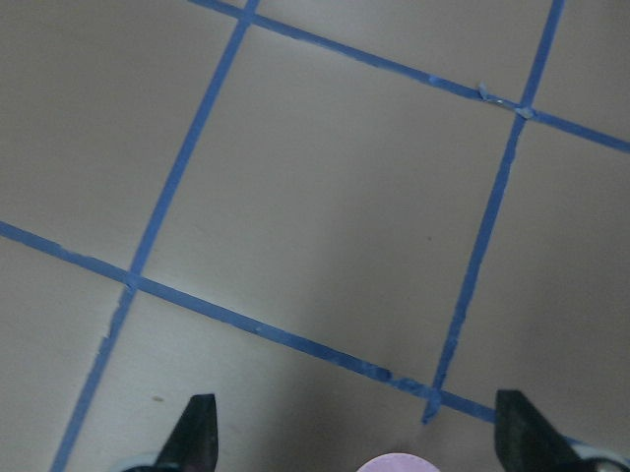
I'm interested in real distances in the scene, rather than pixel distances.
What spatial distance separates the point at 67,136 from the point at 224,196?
14.1cm

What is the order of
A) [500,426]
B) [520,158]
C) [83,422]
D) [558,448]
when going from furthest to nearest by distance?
[520,158] → [83,422] → [500,426] → [558,448]

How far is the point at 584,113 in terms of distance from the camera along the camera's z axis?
377 millimetres

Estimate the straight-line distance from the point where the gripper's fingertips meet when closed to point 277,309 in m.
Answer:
0.19

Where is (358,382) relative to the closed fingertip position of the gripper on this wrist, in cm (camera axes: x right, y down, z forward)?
(1.8, 5.0, 17.9)

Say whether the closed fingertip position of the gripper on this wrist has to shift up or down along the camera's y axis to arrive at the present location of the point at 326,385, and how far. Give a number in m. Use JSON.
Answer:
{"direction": "down", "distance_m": 0.053}

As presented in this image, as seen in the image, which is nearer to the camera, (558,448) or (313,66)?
(558,448)

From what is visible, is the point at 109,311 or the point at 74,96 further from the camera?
the point at 74,96

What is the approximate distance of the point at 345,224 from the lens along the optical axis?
36.1 centimetres

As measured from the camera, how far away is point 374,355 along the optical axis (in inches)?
13.48

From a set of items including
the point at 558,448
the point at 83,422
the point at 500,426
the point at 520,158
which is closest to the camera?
the point at 558,448

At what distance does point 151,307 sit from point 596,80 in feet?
1.34

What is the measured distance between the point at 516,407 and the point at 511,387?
0.782 ft

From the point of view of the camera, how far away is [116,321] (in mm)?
348

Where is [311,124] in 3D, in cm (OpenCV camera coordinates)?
(-0.5, -9.4, 37.6)

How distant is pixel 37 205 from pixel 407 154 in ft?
0.98

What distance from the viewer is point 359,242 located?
1.175 feet

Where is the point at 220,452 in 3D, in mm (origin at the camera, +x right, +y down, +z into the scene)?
(-70, 156, 331)

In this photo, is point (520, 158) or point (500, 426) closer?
point (500, 426)

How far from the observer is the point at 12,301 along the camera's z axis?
35.2 cm

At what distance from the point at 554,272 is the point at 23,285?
412 millimetres

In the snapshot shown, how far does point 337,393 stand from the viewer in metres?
0.34

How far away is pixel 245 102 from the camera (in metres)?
0.38

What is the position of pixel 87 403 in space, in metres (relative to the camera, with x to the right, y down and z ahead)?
(-0.171, 0.123, 0.338)

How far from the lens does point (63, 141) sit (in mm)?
374

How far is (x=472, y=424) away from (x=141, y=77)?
381 mm

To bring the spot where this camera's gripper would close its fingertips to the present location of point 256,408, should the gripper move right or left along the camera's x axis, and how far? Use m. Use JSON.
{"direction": "left", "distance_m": 0.058}
